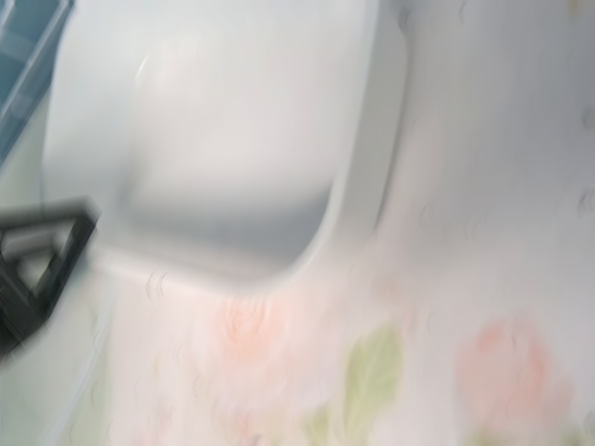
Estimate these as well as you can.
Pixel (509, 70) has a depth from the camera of 246 mm.
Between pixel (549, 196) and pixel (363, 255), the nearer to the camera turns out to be pixel (549, 196).
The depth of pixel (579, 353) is 209 mm.
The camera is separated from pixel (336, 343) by 264 mm.
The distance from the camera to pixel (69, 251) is 258 mm.
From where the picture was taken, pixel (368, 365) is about 252 mm away.
